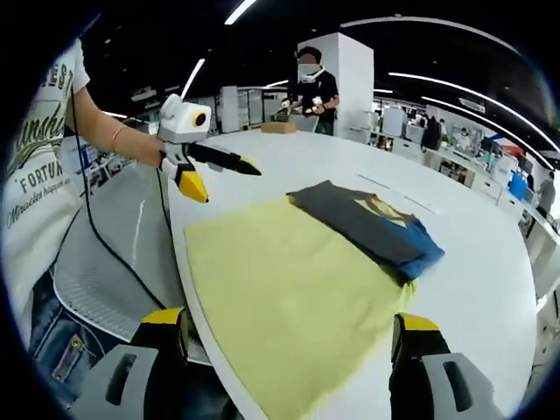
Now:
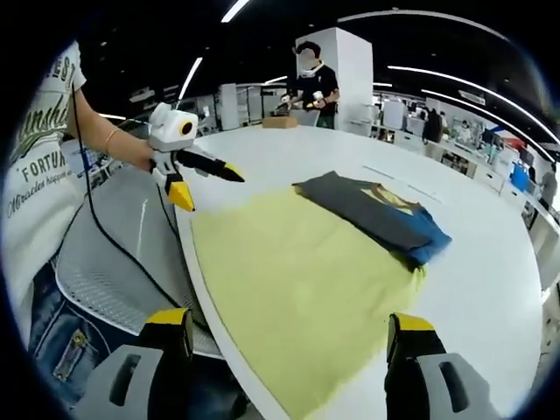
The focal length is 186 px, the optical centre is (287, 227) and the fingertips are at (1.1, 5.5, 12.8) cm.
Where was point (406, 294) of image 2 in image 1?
[394, 309]
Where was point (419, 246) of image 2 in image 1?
[410, 260]
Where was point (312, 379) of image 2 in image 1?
[297, 388]
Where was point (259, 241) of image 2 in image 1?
[251, 252]
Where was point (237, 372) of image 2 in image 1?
[223, 378]
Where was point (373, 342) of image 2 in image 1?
[358, 355]
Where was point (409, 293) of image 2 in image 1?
[398, 309]
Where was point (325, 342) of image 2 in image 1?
[311, 354]
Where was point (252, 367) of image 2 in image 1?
[237, 374]
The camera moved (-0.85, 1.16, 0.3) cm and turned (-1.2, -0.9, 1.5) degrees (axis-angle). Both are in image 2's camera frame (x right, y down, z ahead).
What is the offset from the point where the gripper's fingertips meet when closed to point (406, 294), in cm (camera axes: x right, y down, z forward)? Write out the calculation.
Match in image 1: (394, 309)
Lens distortion: too large to triangulate
Estimated depth ≈ 19.0 cm
Right of the camera ≈ 15.2 cm
Down from the camera ≈ 8.5 cm
From the fingertips = (right, down, depth) - fingertips = (15.2, 8.5, 19.0) - (1.1, 5.5, 12.8) = (14.1, 3.0, 6.2) cm
Between the fingers? no
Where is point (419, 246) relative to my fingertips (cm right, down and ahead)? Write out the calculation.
Match in image 1: (410, 260)
Lens distortion: too large to triangulate
Estimated depth ≈ 24.4 cm
Right of the camera ≈ 21.4 cm
Down from the camera ≈ 3.1 cm
From the fingertips = (right, down, depth) - fingertips = (21.4, 3.1, 24.4) - (1.1, 5.5, 12.8) = (20.3, -2.4, 11.6) cm
Between the fingers? no
